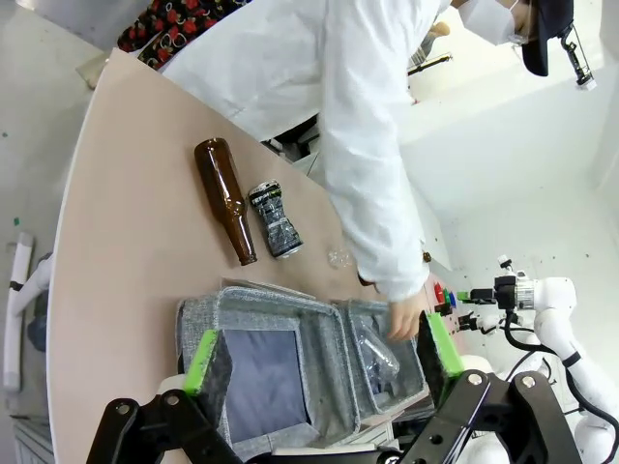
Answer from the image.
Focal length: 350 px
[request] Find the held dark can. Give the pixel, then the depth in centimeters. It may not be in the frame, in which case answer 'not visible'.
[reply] not visible
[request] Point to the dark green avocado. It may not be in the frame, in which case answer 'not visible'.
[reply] not visible
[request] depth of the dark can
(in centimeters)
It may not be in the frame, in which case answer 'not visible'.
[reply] 59.1 cm.
